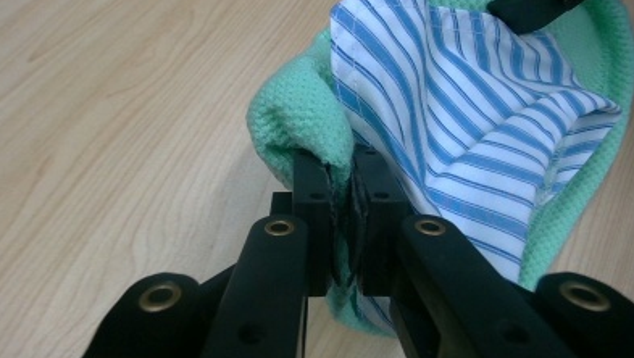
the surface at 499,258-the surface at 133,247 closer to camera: surface at 499,258
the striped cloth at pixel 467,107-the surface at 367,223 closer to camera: surface at 367,223
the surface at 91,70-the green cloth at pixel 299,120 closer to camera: green cloth at pixel 299,120
